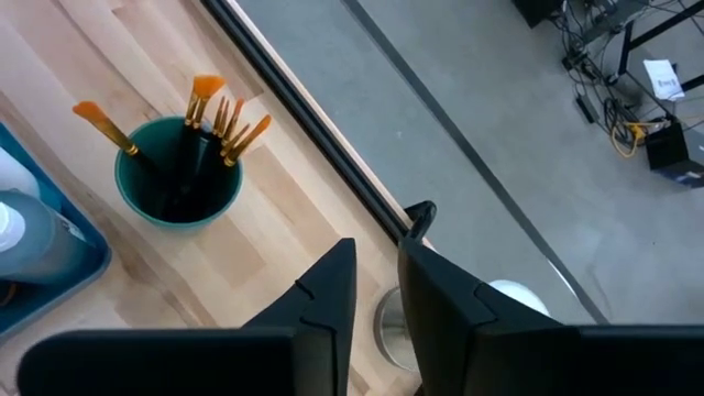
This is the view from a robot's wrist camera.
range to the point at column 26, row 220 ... 19.7 cm
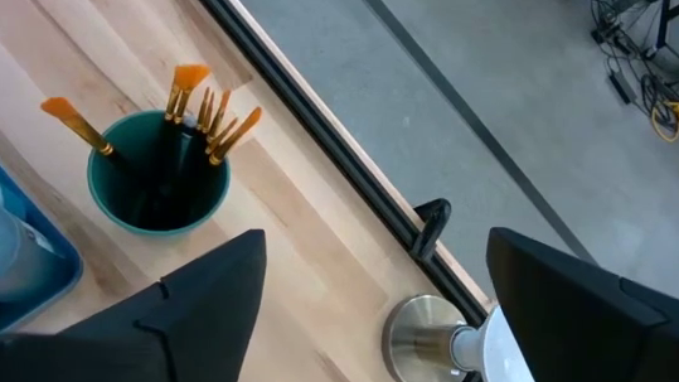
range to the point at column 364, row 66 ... 160.0 cm
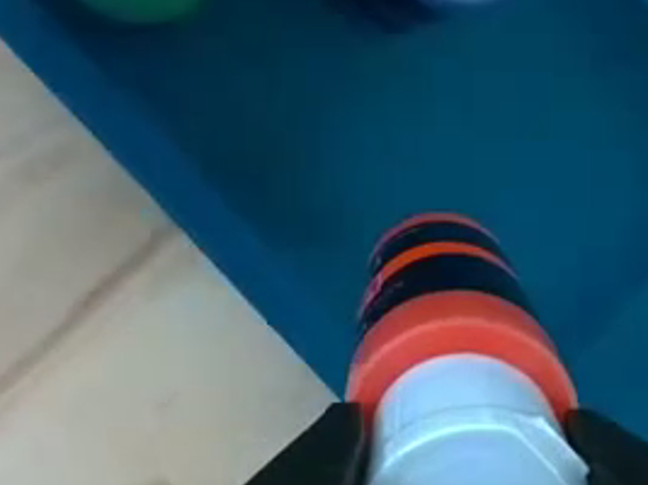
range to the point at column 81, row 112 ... 20.1 cm
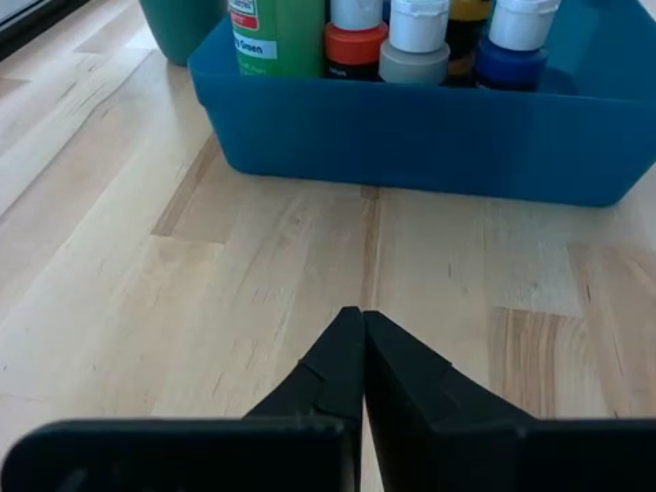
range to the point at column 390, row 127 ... 22.7 cm
